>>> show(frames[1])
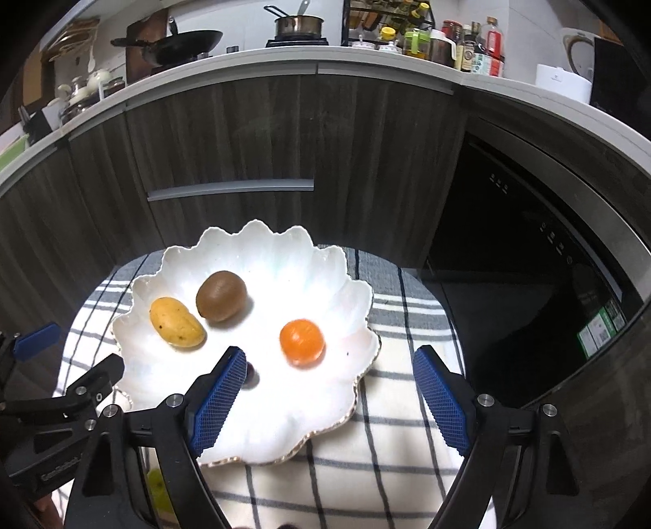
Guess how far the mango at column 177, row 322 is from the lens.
238 millimeters.
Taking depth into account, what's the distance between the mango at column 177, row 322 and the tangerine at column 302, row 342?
142 millimeters.
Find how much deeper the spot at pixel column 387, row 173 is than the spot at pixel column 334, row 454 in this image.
469 millimeters.
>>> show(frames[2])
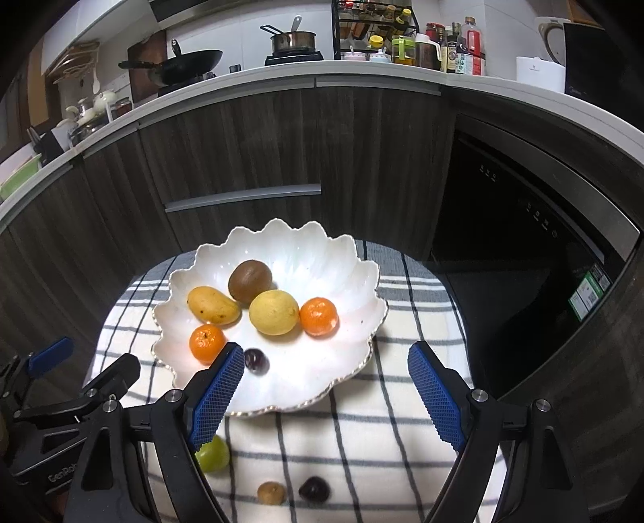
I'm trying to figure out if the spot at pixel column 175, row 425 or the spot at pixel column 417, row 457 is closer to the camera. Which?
The spot at pixel column 175, row 425.
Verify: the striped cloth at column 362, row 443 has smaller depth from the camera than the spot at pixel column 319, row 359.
Yes.
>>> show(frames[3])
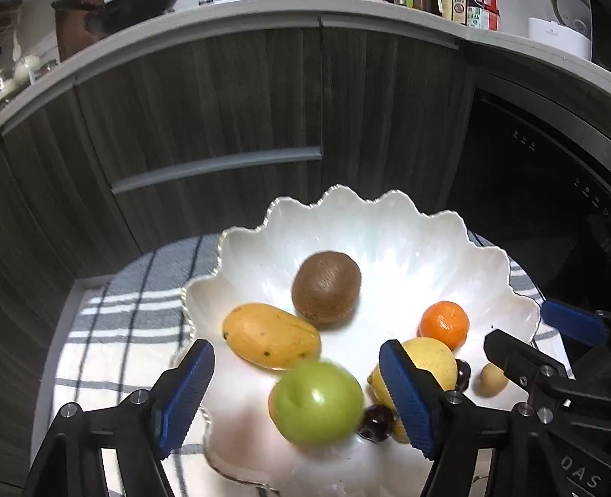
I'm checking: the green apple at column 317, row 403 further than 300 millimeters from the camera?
No.
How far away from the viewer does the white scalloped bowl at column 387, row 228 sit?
271 millimeters.
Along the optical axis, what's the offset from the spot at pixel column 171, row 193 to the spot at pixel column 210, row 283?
-458 millimeters.
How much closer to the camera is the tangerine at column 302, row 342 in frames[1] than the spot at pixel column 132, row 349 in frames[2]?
51 millimeters.
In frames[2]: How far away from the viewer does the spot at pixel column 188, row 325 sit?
295 millimeters.
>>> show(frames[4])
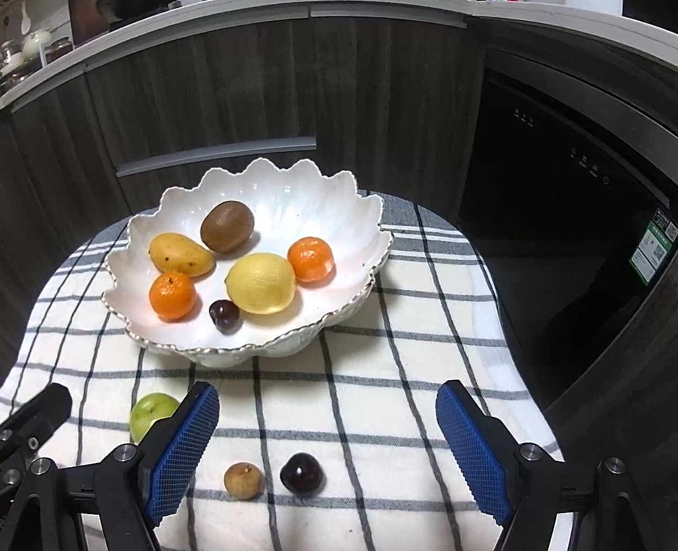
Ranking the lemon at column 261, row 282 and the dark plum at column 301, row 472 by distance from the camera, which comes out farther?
The lemon.
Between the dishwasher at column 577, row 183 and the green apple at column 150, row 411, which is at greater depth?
The dishwasher.
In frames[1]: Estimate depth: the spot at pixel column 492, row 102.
369 millimeters.
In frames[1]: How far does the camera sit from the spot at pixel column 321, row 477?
179 millimeters.
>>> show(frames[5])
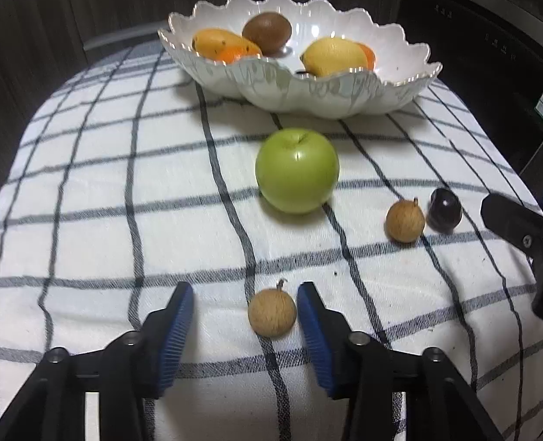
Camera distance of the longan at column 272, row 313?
109 millimeters.
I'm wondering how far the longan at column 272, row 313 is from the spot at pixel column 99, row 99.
289 millimeters.
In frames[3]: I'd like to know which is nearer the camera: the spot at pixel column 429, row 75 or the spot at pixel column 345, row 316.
The spot at pixel column 345, row 316.
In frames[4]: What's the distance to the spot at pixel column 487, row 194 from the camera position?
728 millimeters.
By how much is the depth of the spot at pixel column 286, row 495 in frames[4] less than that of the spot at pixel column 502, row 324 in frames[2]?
271 millimeters.
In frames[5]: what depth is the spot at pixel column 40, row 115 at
219 millimeters.
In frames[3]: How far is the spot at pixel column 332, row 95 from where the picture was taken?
558 millimeters.
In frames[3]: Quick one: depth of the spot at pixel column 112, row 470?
122 millimeters.
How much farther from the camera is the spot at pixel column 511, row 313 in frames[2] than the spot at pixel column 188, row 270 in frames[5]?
288 millimeters.
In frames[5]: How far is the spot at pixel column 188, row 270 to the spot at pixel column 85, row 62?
887 millimeters.
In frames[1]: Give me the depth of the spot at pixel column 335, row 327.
268 millimeters.
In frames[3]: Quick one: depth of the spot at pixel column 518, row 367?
88 millimeters.
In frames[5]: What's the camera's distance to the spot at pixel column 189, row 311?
110 millimeters.
